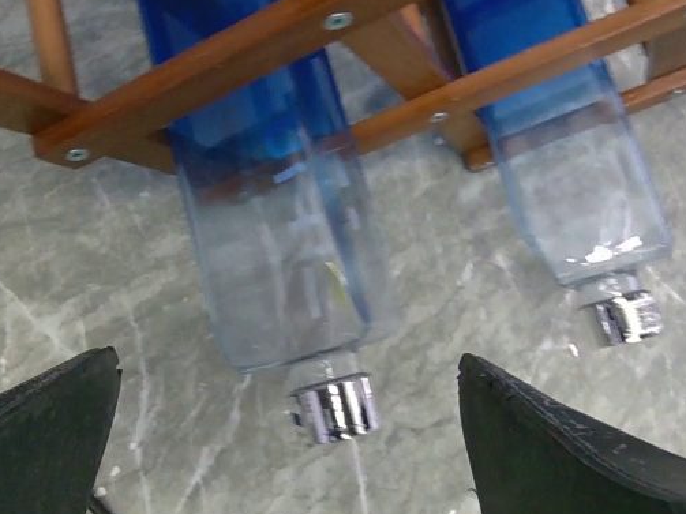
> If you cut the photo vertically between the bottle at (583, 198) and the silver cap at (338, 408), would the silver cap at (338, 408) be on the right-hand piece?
no
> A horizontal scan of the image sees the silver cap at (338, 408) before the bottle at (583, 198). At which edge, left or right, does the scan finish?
right
